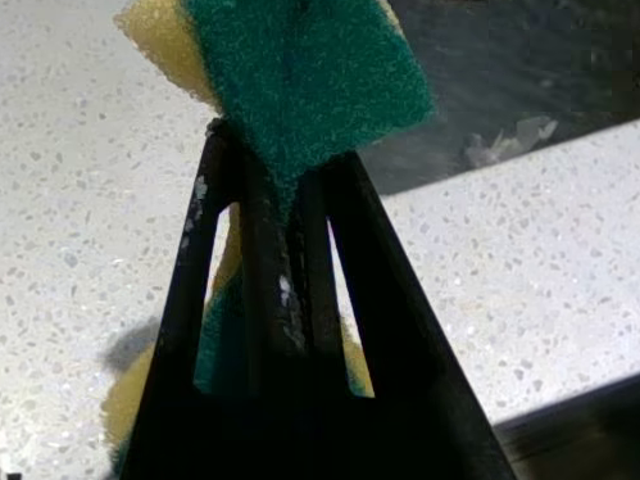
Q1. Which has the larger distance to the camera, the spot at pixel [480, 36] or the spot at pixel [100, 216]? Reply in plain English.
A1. The spot at pixel [480, 36] lies farther out.

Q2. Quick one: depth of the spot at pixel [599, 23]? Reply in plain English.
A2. Depth: 67.1cm.

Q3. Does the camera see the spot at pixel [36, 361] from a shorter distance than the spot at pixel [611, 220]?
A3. Yes.

